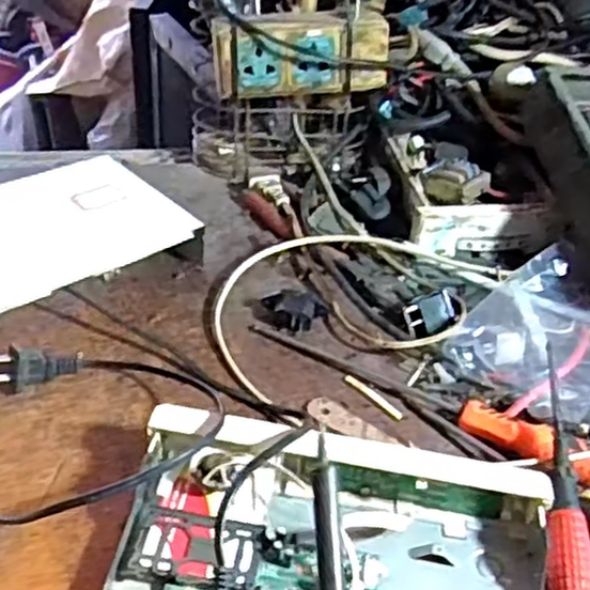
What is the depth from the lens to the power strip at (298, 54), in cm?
61.6
